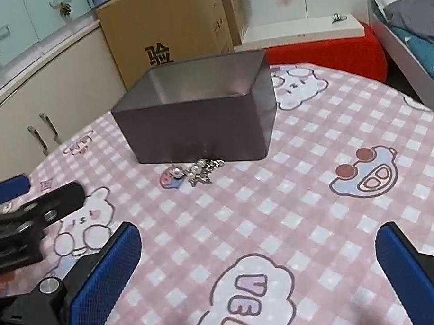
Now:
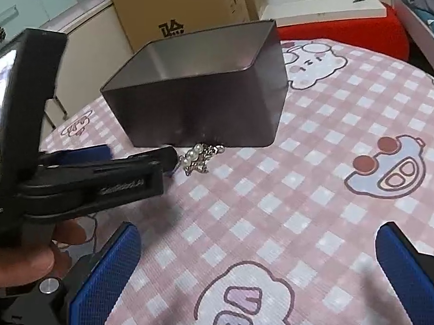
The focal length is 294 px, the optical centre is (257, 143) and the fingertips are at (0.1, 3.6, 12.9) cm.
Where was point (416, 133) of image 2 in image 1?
[389, 143]
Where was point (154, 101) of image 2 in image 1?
[158, 122]
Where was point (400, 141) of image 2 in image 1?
[375, 151]
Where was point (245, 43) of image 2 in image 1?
[239, 70]
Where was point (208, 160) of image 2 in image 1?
[211, 173]
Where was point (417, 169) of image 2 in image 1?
[391, 173]
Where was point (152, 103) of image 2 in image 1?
[156, 124]
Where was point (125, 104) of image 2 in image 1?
[131, 125]
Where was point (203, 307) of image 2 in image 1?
[217, 294]
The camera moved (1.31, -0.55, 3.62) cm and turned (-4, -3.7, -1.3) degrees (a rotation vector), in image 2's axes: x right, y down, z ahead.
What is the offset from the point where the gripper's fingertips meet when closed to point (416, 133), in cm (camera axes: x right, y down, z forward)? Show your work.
Match in image 1: (389, 143)
Lens distortion: too large to triangulate
Depth ≈ 19.9 cm
Right of the camera ≈ 12.0 cm
Down from the camera ≈ -0.8 cm
Offset = (right, down, depth) − fingertips = (12.0, -0.8, 19.9) − (0.1, 3.6, 12.9) = (11.9, -4.4, 7.0) cm
Between the fingers? no
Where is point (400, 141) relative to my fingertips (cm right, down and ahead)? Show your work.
Match in image 1: (375, 151)
Lens distortion: too large to triangulate
Depth ≈ 19.7 cm
Right of the camera ≈ 10.4 cm
Down from the camera ≈ -0.1 cm
Offset = (right, down, depth) − fingertips = (10.4, -0.1, 19.7) − (0.1, 3.6, 12.9) = (10.3, -3.7, 6.8) cm
Between the fingers? no
